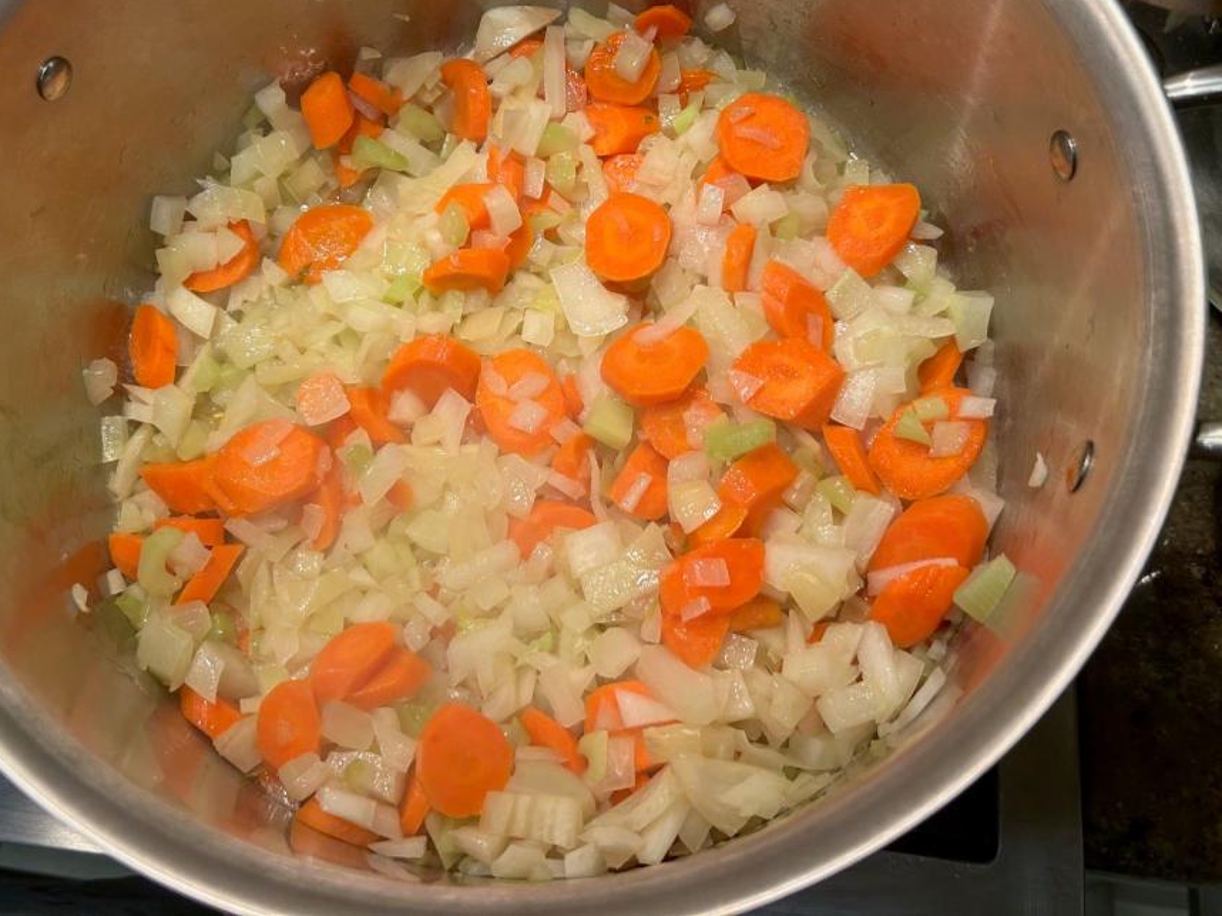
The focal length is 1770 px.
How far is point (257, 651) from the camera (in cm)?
44.4
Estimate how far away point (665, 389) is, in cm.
44.7
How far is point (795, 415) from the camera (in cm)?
44.2
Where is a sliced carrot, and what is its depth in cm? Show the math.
Pixel: (919, 459)
Opposite edges: (879, 476), (987, 425)
Apparent size = sqrt((987 - 879)**2 + (476 - 425)**2) = 119 px
Physical size ~ 3.0 cm
Distance = focal length * physical size / apparent size = 1770 * 3.0 / 119 = 44.6 cm
